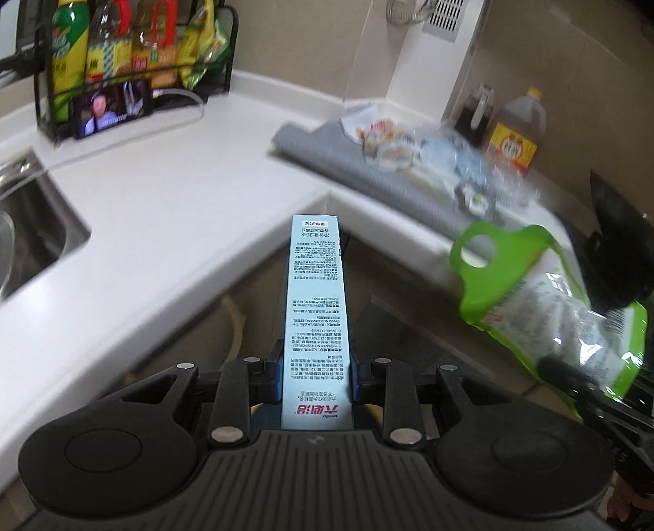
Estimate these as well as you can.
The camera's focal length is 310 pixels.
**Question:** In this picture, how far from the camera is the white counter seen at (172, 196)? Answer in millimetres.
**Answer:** 288 millimetres

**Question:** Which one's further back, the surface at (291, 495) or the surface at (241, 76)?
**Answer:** the surface at (241, 76)

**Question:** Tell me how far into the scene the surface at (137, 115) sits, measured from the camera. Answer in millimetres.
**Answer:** 421 millimetres

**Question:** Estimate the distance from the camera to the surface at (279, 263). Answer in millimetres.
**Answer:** 369 millimetres

